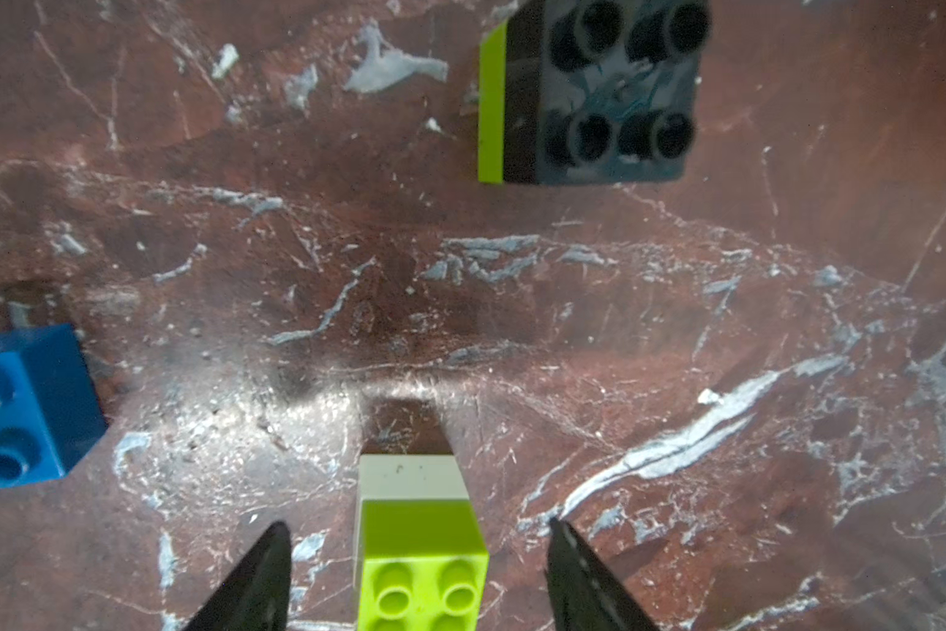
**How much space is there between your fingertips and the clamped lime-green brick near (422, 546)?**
10 millimetres

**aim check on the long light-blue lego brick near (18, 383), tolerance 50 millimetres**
nope

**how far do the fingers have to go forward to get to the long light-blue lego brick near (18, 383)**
12 millimetres

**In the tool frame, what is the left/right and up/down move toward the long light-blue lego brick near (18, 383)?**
left: 91 millimetres, up: 32 millimetres

